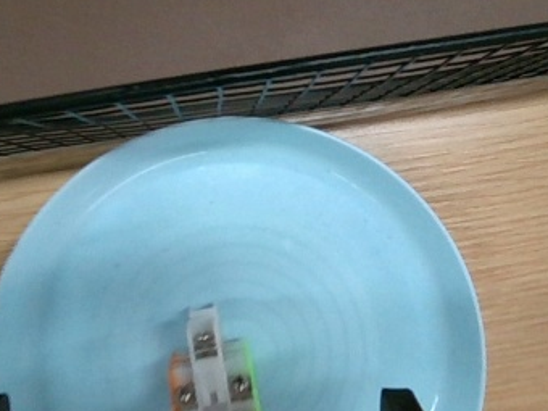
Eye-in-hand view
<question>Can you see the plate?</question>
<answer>Yes.</answer>
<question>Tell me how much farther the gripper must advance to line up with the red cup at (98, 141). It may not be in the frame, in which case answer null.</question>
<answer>null</answer>
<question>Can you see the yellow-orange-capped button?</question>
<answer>No.</answer>
